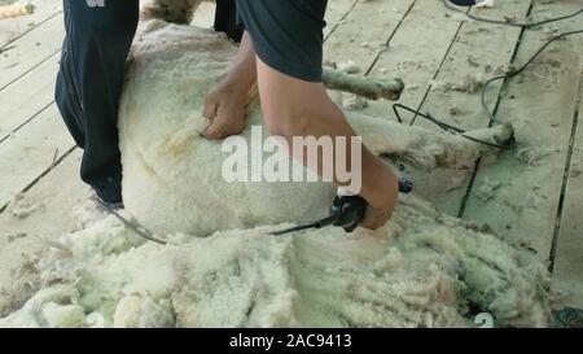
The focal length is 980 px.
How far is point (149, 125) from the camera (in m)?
2.13
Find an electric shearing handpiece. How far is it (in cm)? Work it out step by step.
Location: (345, 212)
Endpoints: (271, 234), (412, 186)
Size in pixels = √((412 - 271)² + (234 - 186)²) = 149 px
Actual size ≈ 28.0 cm
Distance = focal length × actual size / size in pixels = 980 × 28.0 / 149 = 184.2 cm
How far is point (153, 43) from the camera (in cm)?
229.0
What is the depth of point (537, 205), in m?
2.37
